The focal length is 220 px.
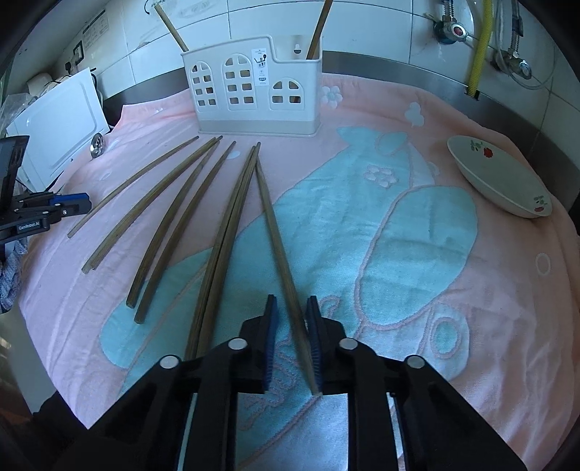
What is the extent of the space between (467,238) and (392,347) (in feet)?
0.42

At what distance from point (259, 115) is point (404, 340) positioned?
29.2 cm

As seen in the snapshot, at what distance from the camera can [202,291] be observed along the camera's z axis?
13.7 cm

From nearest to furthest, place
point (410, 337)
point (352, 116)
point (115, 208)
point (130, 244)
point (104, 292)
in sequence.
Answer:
point (410, 337) < point (104, 292) < point (130, 244) < point (115, 208) < point (352, 116)

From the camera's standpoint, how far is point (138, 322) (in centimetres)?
12.2

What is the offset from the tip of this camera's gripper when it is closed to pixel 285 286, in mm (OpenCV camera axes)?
(-3, -12, 8)

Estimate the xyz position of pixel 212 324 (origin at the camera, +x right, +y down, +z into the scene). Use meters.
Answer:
(-0.046, 0.047, 0.123)

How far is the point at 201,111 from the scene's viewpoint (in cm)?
27.6

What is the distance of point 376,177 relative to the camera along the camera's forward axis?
0.21 meters

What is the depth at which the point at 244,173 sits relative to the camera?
0.21m

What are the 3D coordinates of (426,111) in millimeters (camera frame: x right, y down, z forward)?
(228, -225, 268)

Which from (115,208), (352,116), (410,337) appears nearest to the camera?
(410,337)

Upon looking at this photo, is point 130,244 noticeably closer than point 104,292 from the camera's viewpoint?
No

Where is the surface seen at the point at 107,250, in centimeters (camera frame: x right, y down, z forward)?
(-17.7, 0.3, 16.4)

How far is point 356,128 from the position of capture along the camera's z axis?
290 millimetres

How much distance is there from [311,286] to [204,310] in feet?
0.23

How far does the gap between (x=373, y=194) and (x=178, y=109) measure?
43.8 cm

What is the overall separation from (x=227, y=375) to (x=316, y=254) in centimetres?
10.5

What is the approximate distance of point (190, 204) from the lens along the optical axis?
0.19 meters

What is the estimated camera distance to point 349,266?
14.4 cm

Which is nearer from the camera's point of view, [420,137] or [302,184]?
[302,184]

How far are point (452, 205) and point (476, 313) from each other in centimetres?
11.8

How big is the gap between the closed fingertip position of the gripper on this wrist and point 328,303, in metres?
0.02

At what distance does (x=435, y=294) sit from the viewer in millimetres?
126

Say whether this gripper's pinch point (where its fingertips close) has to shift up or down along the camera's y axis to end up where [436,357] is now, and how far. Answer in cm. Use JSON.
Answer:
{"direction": "down", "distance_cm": 3.0}

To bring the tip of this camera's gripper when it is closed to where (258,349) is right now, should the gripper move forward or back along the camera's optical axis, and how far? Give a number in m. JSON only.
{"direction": "back", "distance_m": 0.053}

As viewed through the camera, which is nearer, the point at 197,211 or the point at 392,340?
the point at 392,340
